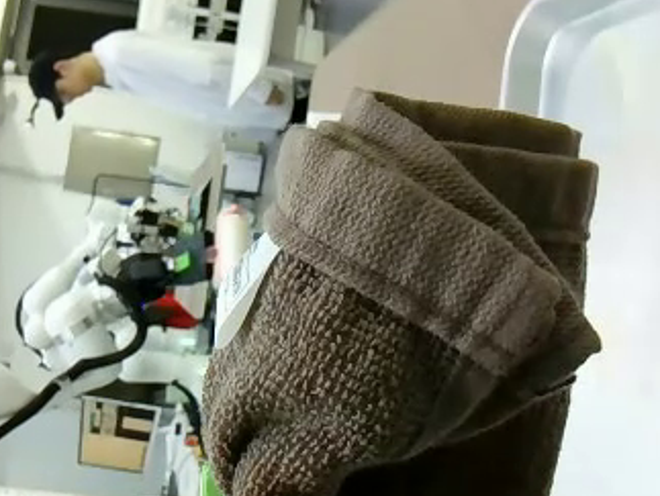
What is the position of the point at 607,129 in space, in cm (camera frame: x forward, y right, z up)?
(44.9, 17.7, 7.5)

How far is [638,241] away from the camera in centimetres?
40.8

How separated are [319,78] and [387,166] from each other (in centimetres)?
115.6

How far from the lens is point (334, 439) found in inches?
4.38

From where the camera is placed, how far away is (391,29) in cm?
90.1

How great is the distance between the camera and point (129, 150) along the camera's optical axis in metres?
6.10

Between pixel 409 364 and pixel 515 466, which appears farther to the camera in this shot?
pixel 515 466

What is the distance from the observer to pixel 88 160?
6.02 meters

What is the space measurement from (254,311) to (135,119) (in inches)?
248.18

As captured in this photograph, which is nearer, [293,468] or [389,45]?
[293,468]

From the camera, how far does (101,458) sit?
334.3cm

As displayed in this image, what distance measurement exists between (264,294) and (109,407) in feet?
11.27

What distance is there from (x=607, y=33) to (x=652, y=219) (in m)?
0.13

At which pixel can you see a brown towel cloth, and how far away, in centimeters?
[415, 305], 11.1 centimeters

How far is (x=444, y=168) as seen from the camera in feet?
0.39

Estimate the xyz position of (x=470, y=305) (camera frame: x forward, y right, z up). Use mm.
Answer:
(111, 21, -8)

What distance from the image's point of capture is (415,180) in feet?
0.39

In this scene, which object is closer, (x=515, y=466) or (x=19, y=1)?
(x=515, y=466)
